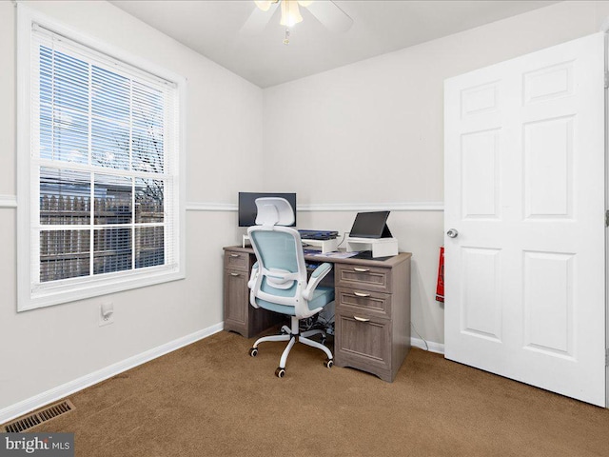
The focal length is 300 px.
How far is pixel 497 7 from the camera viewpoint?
2164mm

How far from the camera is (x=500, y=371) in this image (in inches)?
85.3

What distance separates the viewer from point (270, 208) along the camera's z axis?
88.5 inches

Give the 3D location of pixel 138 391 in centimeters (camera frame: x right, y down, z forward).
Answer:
(-108, 106, 198)

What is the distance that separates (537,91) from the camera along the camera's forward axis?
202cm

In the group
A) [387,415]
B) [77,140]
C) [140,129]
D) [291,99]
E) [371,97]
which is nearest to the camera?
[387,415]

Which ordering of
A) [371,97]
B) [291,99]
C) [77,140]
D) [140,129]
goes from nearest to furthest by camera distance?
[77,140], [140,129], [371,97], [291,99]

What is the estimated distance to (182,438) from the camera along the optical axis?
5.16 feet

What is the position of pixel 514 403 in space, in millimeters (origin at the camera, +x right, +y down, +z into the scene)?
(1290, 1074, 1871)

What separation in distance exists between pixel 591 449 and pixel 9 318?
315 cm

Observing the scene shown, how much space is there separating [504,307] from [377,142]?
1.70 metres

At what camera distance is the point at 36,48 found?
73.4 inches

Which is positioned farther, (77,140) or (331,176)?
(331,176)

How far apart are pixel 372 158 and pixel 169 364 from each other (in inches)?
97.1

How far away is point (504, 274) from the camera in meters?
2.15

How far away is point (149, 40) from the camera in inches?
95.5

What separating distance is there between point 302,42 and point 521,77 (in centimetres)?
171

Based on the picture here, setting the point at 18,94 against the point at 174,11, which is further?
the point at 174,11

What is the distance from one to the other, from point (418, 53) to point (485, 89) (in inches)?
29.1

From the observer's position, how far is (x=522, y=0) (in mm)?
2088

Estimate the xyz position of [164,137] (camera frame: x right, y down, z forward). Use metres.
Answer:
(-1.21, -0.78, 2.61)

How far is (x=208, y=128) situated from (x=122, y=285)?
160cm

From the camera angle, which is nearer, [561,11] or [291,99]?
[561,11]
